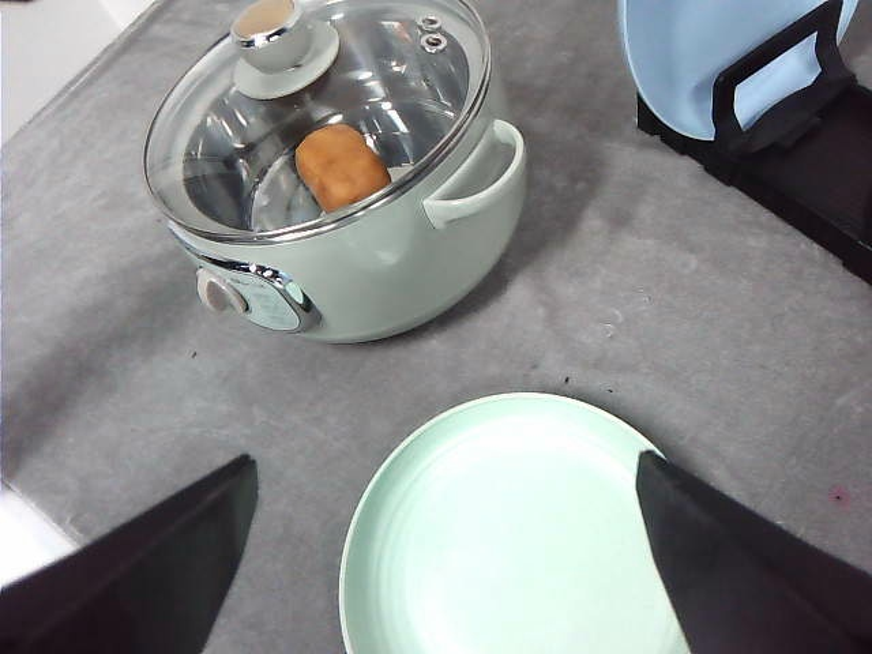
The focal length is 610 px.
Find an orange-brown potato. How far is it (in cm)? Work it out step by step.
Position in the image: (342, 166)
Edges: (306, 187), (368, 146)
Size in the image = sqrt((368 - 306)^2 + (187 - 146)^2) = 74 px
Actual size ≈ 5.4 cm
Distance = focal length * actual size / size in the image = 610 * 5.4 / 74 = 44.5 cm
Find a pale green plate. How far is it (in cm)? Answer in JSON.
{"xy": [511, 533], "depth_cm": 35.3}
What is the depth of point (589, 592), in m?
0.328
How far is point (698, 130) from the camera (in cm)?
43.5
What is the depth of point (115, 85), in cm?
76.5
